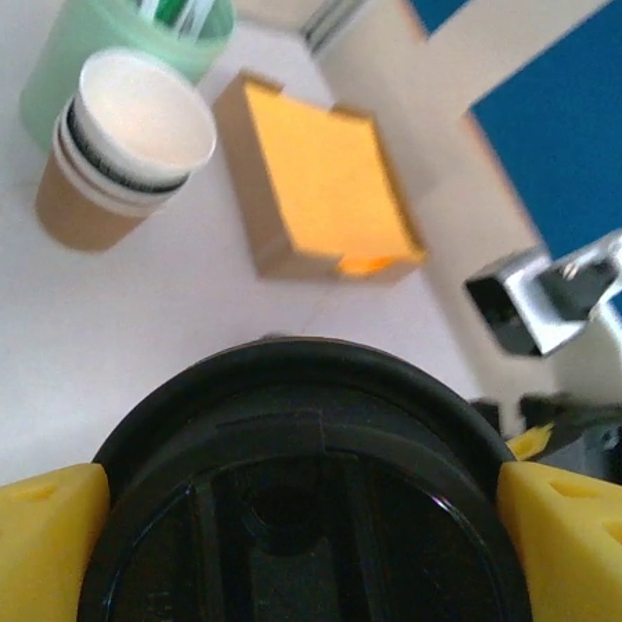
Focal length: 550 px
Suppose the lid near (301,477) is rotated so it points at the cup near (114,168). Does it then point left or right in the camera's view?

left

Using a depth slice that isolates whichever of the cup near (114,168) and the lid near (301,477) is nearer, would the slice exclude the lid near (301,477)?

no

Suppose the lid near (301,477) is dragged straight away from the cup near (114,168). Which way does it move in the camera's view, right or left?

right

